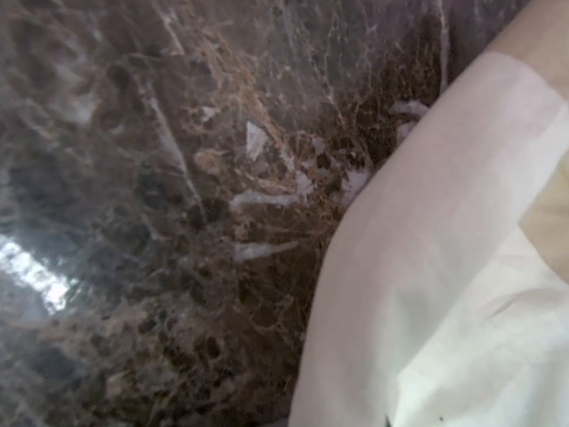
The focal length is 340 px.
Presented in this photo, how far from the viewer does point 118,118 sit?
110mm

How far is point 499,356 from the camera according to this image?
11.6 centimetres

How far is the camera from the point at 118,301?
11.8 cm

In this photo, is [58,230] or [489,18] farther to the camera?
[489,18]

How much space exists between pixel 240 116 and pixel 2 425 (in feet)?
0.363

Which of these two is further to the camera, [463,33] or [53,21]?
[463,33]

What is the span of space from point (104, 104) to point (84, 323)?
6.1 cm

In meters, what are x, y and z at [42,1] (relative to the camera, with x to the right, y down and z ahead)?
(-0.058, -0.049, 0.102)

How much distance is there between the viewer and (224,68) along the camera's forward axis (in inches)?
4.47

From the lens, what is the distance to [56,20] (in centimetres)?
10.3

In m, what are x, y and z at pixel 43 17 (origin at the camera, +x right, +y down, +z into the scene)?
(-0.059, -0.046, 0.103)

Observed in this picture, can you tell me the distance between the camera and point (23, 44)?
10.3 centimetres

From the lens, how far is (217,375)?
0.428ft

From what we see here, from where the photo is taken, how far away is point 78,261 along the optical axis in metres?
0.113

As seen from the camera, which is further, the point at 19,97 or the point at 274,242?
the point at 274,242

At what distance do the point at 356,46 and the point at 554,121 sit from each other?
70 millimetres

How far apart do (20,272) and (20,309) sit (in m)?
0.010

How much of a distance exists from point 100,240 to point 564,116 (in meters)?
0.137

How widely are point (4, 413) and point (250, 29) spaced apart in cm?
12.9

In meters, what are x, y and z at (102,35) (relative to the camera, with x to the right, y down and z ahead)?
(-0.047, -0.044, 0.106)

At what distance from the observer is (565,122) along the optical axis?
0.081 metres
